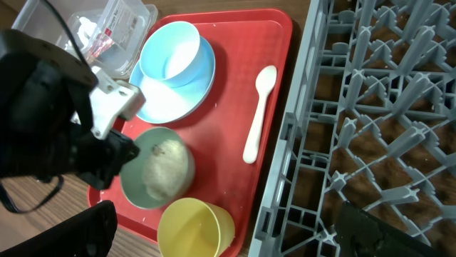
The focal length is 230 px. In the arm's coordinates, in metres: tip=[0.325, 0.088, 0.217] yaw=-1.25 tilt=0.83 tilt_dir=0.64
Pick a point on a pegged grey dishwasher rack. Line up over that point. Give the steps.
Pegged grey dishwasher rack: at (409, 90)
Going straight down, the gripper lands at: (273, 212)
Error right in the image: about 0.138 m
Error up in the image: about 0.113 m
Image right, in the arm's axes = (cos(yaw), sin(yaw)) = (cos(-1.25), sin(-1.25)) = (0.315, -0.949)
Image up, in the arm's axes = (-sin(yaw), cos(yaw)) = (0.949, 0.315)
Move = error right * image right + error up * image up = 0.138 * (0.315, -0.949) + 0.113 * (0.949, 0.315) = (0.151, -0.095) m
New position = tip + move = (0.325, 0.088) + (0.151, -0.095) = (0.476, -0.007) m
Length of the move = sqrt(0.151^2 + (-0.095)^2) = 0.178 m
Lined up before the move (within 0.02 m)? 0.178 >= 0.02, so no
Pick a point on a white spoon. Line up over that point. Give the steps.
White spoon: at (266, 78)
Going straight down, the gripper lands at: (273, 212)
Error right in the image: about -0.010 m
Error up in the image: about 0.194 m
Image right, in the arm's axes = (cos(yaw), sin(yaw)) = (cos(-1.25), sin(-1.25)) = (0.315, -0.949)
Image up, in the arm's axes = (-sin(yaw), cos(yaw)) = (0.949, 0.315)
Move = error right * image right + error up * image up = -0.010 * (0.315, -0.949) + 0.194 * (0.949, 0.315) = (0.181, 0.071) m
New position = tip + move = (0.325, 0.088) + (0.181, 0.071) = (0.506, 0.159) m
Length of the move = sqrt(0.181^2 + 0.071^2) = 0.194 m
Lined up before the move (within 0.02 m)? 0.194 >= 0.02, so no
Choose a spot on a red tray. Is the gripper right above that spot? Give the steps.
Red tray: at (247, 35)
Going straight down, the gripper lands at: (273, 212)
Error right in the image: about -0.039 m
Error up in the image: about 0.290 m
Image right, in the arm's axes = (cos(yaw), sin(yaw)) = (cos(-1.25), sin(-1.25)) = (0.315, -0.949)
Image up, in the arm's axes = (-sin(yaw), cos(yaw)) = (0.949, 0.315)
Move = error right * image right + error up * image up = -0.039 * (0.315, -0.949) + 0.290 * (0.949, 0.315) = (0.263, 0.128) m
New position = tip + move = (0.325, 0.088) + (0.263, 0.128) = (0.588, 0.216) m
Length of the move = sqrt(0.263^2 + 0.128^2) = 0.292 m
Lined up (within 0.02 m)? 0.292 >= 0.02, so no
